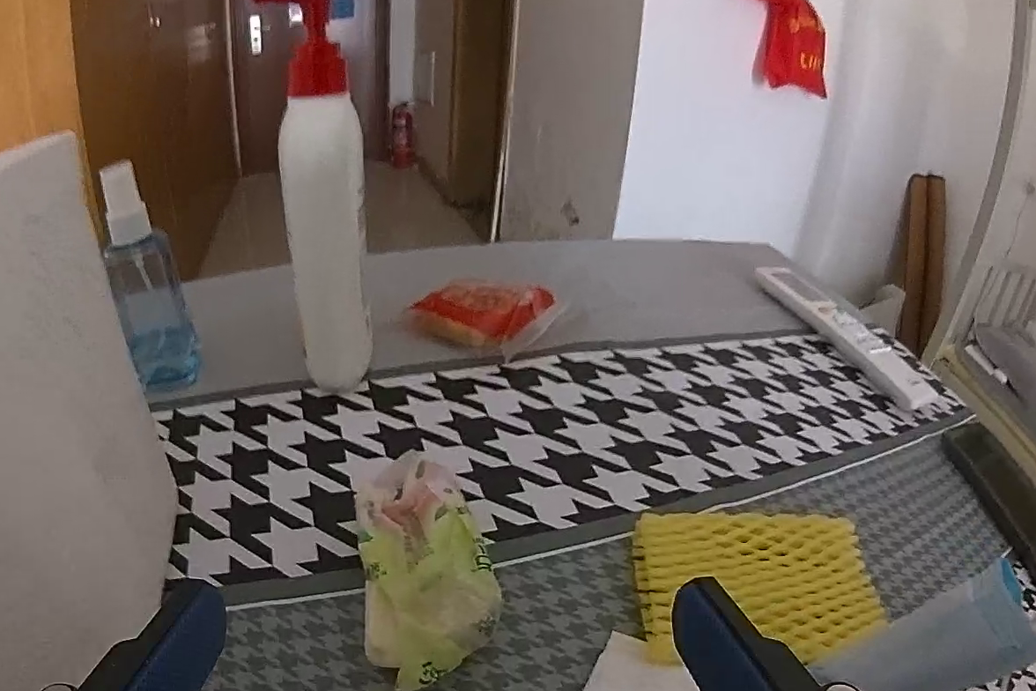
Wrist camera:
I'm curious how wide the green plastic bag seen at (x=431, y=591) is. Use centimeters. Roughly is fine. Somewhere near 4 centimeters.
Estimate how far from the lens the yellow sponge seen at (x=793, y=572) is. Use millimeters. Estimated at 179 millimeters.
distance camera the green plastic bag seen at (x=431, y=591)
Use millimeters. That's 156 millimeters.
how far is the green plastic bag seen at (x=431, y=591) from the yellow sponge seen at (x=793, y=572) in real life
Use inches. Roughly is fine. approx 6 inches
